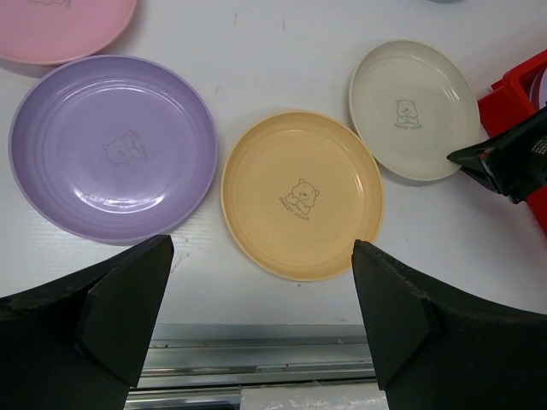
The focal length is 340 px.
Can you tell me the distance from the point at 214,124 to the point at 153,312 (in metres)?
0.270

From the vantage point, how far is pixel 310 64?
1.434ft

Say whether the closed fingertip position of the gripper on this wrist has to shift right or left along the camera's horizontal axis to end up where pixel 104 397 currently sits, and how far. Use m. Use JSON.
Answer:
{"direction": "left", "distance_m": 0.042}

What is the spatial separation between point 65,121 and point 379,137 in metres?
0.372

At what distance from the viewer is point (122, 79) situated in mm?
362

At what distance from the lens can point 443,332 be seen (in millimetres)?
69

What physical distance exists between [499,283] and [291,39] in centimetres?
43.8

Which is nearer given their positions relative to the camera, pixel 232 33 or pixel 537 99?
pixel 232 33

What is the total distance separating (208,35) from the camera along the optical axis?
0.407 m

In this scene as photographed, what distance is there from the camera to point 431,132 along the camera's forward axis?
0.469m

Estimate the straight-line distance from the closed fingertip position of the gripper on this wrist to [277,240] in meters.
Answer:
0.241

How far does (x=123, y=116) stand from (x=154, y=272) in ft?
0.947

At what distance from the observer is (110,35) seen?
36.1 centimetres

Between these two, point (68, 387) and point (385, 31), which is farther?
point (385, 31)

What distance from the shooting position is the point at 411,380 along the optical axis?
0.278 feet

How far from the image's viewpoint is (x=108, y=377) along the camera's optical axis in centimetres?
9.6

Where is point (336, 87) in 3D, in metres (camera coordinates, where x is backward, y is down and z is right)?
(-0.442, -0.159, 0.083)

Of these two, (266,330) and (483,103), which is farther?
(483,103)

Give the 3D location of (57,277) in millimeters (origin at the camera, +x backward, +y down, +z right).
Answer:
(-332, 69, -216)

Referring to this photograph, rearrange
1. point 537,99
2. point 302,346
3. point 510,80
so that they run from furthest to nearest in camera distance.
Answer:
point 537,99 → point 510,80 → point 302,346

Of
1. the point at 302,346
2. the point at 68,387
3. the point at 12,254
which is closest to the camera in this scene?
the point at 68,387

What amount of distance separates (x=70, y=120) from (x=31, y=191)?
0.084m

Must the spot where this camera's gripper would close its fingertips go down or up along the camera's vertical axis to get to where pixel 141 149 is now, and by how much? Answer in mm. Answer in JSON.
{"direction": "up", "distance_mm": 81}

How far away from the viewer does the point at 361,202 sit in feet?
1.382

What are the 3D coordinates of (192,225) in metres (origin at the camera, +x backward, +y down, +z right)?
(-0.371, 0.020, -0.089)

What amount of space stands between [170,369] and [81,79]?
1.048 feet

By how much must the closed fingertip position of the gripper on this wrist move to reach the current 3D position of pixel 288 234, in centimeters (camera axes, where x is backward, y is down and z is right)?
(-24.5, 1.4, 2.4)
